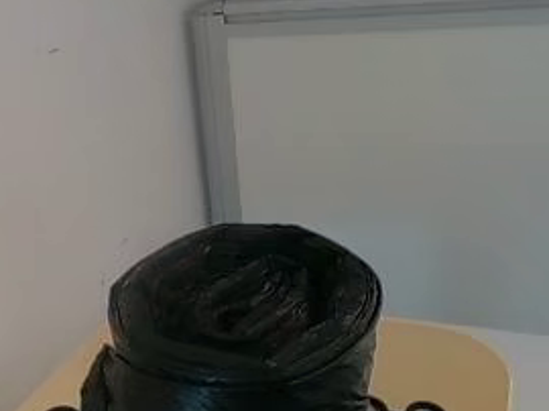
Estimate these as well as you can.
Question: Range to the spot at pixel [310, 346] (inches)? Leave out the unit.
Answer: 5.2

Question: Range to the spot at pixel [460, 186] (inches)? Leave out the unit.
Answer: 29.9

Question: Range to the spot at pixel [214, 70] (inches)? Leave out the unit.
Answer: 30.3

